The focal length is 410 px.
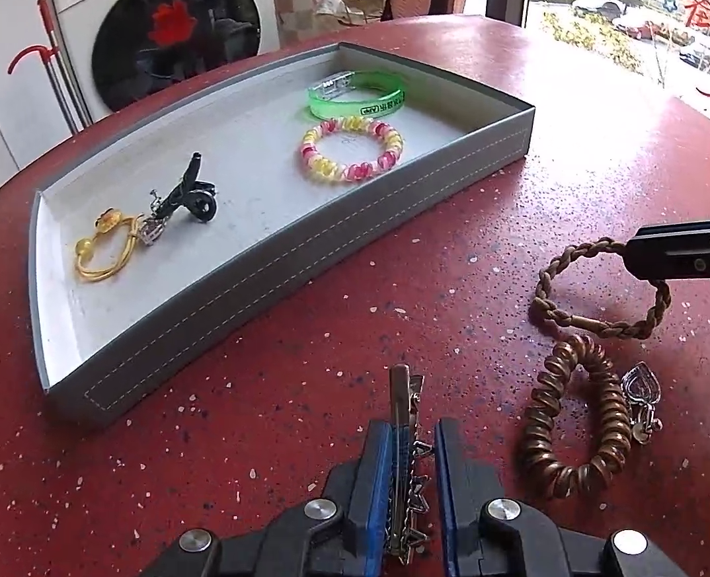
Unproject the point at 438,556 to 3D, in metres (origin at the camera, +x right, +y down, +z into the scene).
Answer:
(0.024, 0.085, 0.107)

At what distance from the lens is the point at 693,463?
4.25 inches

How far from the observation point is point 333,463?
0.133 m

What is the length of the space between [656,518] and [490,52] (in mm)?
476

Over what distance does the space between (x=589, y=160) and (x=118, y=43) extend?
1.158 m

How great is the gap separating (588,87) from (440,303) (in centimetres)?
33.9

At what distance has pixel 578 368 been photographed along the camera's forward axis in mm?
143

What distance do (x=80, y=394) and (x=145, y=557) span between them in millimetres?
66

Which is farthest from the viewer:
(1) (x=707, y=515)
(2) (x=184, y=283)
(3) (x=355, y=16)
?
(3) (x=355, y=16)

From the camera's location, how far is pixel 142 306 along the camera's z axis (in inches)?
7.42

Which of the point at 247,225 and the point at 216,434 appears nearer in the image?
the point at 216,434

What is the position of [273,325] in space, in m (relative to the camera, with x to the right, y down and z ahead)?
(-0.036, 0.016, 0.175)

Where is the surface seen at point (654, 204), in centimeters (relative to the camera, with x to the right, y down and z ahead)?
(19.1, -6.0, 20.9)

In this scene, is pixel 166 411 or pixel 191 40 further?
pixel 191 40

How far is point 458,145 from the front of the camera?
19.3cm

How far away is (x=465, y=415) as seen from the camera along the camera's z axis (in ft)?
0.455

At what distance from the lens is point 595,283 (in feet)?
0.563

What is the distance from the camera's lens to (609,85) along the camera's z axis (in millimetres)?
346

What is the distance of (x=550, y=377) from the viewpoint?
5.09 inches

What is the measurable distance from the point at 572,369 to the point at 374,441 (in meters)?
0.083

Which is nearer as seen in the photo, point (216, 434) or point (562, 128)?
point (216, 434)

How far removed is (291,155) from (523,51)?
1.159 ft

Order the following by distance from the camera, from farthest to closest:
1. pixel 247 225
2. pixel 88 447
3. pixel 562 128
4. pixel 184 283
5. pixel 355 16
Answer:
pixel 355 16 → pixel 562 128 → pixel 247 225 → pixel 184 283 → pixel 88 447
